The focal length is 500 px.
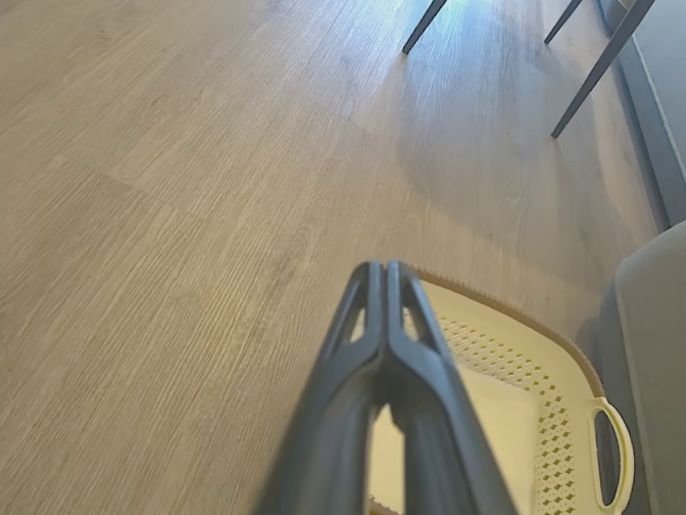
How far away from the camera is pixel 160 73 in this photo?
2.345 feet

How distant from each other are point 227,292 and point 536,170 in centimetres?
66.6

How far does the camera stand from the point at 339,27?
96.5 centimetres

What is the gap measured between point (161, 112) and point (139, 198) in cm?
14.7

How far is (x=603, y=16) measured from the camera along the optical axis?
68.00 inches

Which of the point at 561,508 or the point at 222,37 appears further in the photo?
the point at 222,37

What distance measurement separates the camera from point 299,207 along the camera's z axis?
0.676 meters

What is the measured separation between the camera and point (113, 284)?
0.533 meters

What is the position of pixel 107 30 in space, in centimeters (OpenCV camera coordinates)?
(-33.8, -32.6, 72.0)

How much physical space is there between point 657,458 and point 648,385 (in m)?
0.080

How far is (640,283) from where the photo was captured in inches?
24.21

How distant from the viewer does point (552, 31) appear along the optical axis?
1317mm

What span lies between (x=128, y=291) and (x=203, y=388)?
127 mm

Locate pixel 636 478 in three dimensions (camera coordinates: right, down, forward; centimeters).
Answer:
(31.4, 23.9, 51.7)

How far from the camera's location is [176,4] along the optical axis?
80.9cm

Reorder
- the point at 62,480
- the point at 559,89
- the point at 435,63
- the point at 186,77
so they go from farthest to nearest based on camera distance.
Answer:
the point at 559,89 → the point at 435,63 → the point at 186,77 → the point at 62,480

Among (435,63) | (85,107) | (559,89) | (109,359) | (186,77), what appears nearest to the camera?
(109,359)

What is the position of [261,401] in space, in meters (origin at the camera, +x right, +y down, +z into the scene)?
(-0.081, 0.143, 0.524)

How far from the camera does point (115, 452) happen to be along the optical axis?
457 mm

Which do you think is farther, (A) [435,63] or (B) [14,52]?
(A) [435,63]

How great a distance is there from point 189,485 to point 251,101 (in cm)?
52.0

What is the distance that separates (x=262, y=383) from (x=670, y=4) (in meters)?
1.493

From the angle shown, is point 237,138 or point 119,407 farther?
point 237,138
